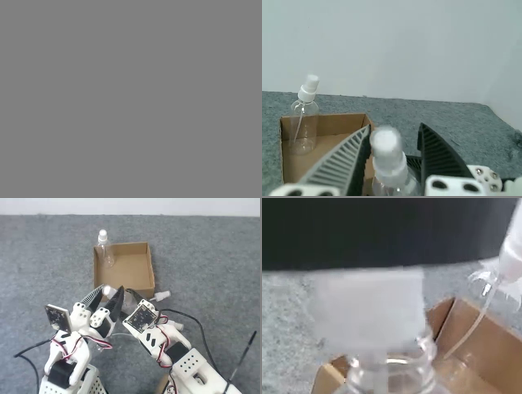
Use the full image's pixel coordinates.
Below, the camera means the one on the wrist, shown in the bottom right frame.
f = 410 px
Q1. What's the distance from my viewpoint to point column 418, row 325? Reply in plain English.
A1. Looks like 8.8 cm.

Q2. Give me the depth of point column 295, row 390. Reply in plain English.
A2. Point column 295, row 390 sits about 26.8 cm away.

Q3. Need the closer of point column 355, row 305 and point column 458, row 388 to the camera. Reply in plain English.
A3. That's point column 355, row 305.

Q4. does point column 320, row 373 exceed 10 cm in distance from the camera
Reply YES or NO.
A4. YES

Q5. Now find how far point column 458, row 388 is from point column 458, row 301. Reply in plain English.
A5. 7.1 cm

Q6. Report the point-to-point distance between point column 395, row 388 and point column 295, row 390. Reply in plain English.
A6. 18.6 cm

